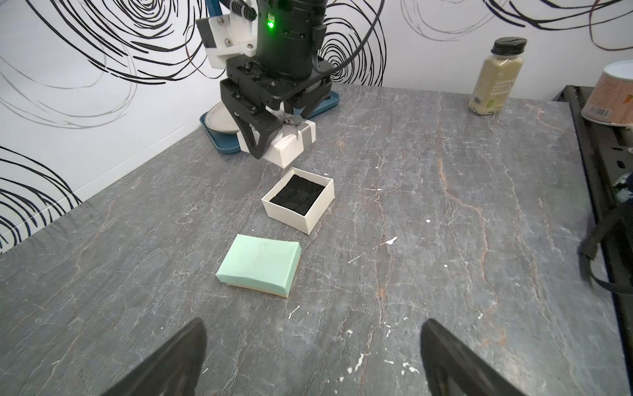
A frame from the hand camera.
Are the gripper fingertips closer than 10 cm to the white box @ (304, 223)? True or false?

False.

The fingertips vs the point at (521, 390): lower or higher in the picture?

Higher.

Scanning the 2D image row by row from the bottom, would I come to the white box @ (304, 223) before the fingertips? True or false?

False.

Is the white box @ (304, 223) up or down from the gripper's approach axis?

Down.

